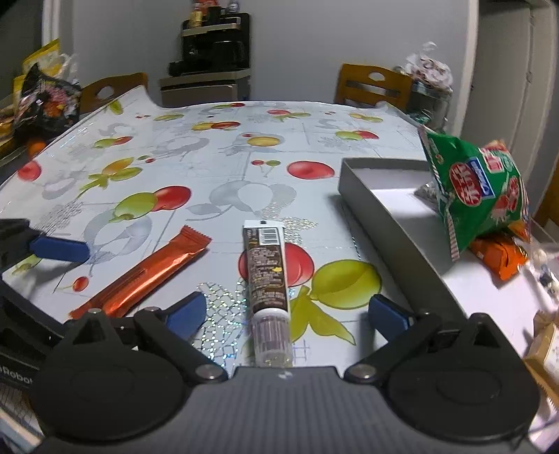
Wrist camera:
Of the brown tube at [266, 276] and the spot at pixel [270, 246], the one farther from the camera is the spot at pixel [270, 246].
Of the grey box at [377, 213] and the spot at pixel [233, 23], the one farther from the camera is the spot at pixel [233, 23].
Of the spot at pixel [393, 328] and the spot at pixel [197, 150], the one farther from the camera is the spot at pixel [197, 150].
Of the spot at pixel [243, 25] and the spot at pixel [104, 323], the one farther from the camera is the spot at pixel [243, 25].
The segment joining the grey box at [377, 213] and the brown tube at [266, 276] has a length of 9.8 centimeters.
